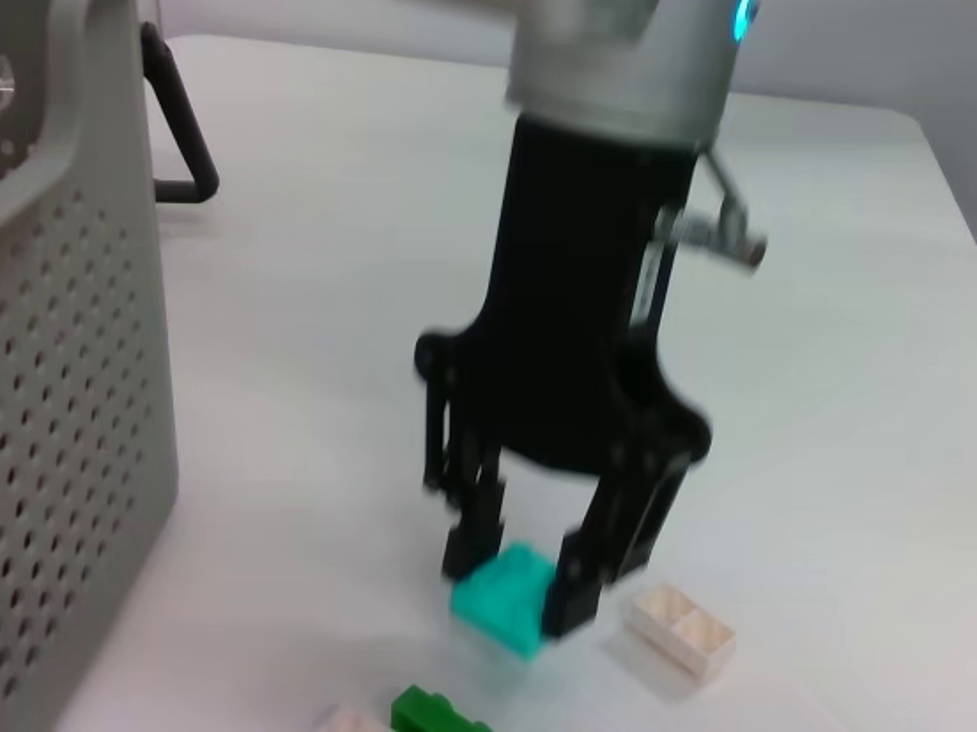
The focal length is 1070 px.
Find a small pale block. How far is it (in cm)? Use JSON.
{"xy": [666, 617], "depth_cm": 33.7}
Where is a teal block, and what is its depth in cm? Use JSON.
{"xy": [501, 598], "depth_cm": 31.9}
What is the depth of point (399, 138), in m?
0.69
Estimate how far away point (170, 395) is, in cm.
35.2
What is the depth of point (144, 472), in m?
0.34
